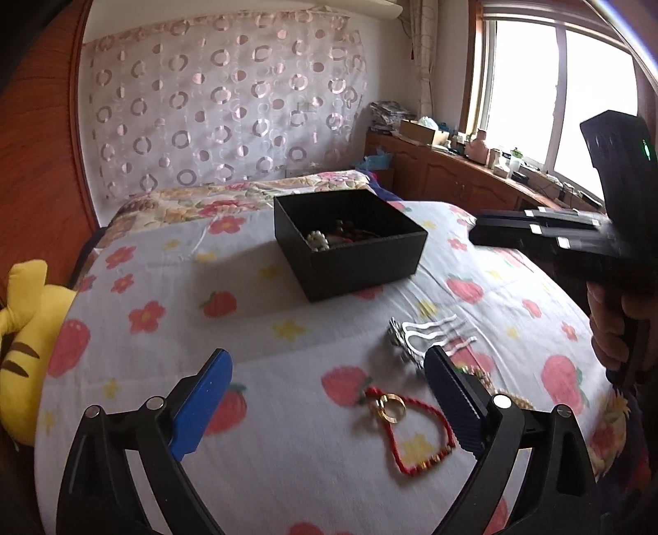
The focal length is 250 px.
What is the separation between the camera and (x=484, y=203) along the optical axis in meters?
1.208

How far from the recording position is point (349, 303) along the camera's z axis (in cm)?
23.5

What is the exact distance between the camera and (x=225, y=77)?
50.81 inches

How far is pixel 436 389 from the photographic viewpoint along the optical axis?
9.3cm

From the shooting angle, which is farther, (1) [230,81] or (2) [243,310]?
(1) [230,81]

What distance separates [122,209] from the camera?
0.924 metres

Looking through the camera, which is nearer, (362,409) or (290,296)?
(362,409)

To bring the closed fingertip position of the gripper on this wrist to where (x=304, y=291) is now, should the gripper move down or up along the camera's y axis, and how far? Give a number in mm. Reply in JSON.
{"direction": "up", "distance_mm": 24}

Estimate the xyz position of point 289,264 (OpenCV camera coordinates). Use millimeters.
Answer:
(-42, -16, 274)

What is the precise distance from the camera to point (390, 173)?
183.2 cm

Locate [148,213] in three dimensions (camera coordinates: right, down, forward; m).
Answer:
(-0.793, -0.292, 0.882)

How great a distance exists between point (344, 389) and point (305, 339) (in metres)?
0.053

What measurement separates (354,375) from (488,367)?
12.2 centimetres

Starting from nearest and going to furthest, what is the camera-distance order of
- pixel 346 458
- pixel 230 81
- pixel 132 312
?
pixel 346 458 < pixel 132 312 < pixel 230 81

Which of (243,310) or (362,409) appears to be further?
(243,310)

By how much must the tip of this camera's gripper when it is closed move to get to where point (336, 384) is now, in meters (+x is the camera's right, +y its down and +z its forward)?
(0.006, 0.039, 0.039)

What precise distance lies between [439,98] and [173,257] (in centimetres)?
230.6

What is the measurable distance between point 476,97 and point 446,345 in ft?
7.065

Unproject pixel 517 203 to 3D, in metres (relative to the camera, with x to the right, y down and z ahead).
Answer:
(0.990, -0.401, 1.012)

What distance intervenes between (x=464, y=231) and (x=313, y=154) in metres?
1.890

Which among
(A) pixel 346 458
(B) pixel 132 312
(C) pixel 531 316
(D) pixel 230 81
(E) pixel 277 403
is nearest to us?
(A) pixel 346 458

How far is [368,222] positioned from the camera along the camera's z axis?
323mm

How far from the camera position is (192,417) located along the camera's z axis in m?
0.068

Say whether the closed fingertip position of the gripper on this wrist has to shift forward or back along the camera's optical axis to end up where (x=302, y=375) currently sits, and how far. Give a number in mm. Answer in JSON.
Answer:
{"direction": "forward", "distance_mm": 42}

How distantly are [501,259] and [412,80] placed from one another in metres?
2.234

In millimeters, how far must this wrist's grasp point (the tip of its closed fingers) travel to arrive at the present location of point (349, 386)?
57

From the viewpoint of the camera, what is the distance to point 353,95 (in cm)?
173.1
